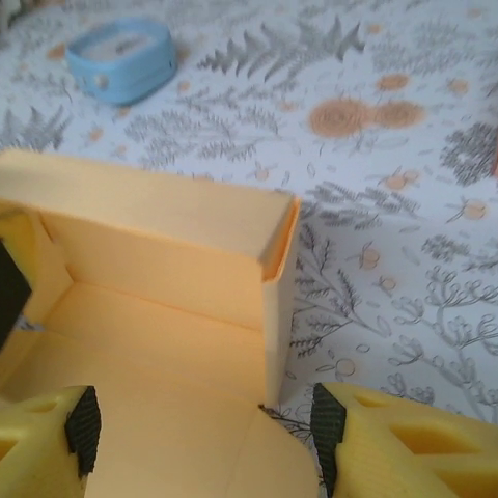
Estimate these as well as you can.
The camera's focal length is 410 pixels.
Query: What does the arm have to do, in the gripper's frame, to bring its fingertips to the small blue container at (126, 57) in millimetres? Format: JSON Count left and up and forward as positive.
Result: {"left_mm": 65, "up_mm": 74, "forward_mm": 324}
Query: In 3D, how far are the fingertips from the paper box at (162, 274) in millimetres? Format: JSON
Result: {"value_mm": 134}
